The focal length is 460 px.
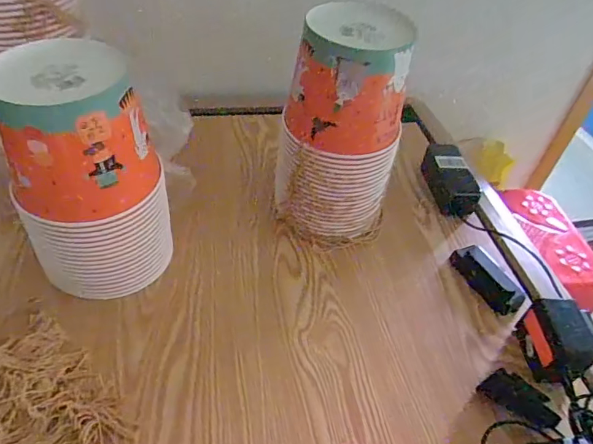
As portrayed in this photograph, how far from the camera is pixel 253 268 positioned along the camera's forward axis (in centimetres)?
62.5

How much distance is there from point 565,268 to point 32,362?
95.2cm

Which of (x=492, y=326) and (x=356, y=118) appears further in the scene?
(x=492, y=326)

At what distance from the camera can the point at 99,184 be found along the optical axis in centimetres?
45.2

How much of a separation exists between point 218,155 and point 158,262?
266mm

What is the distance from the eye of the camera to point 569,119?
1.35 m

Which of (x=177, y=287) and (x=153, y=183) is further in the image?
(x=177, y=287)

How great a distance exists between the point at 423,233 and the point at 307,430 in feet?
1.15

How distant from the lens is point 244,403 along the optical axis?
0.50 meters

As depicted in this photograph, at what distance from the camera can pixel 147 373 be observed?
0.51 m

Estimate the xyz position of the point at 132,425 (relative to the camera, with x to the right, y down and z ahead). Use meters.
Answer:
(-0.167, 0.208, 0.465)

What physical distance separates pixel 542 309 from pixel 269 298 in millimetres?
330

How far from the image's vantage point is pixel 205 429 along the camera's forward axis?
47.3cm

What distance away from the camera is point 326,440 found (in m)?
0.48

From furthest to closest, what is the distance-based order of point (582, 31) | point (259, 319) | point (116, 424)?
point (582, 31), point (259, 319), point (116, 424)

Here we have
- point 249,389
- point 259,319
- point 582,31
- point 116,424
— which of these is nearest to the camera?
point 116,424

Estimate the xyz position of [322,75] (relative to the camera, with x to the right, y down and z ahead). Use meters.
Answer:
(0.030, -0.167, 0.521)

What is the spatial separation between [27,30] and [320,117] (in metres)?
0.37

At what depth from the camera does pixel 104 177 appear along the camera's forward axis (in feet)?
1.48

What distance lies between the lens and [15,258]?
1.948 ft

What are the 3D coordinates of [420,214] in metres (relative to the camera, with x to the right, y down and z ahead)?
(0.198, -0.011, 0.733)

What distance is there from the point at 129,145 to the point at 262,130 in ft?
1.40

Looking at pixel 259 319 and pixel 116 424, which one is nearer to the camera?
pixel 116 424
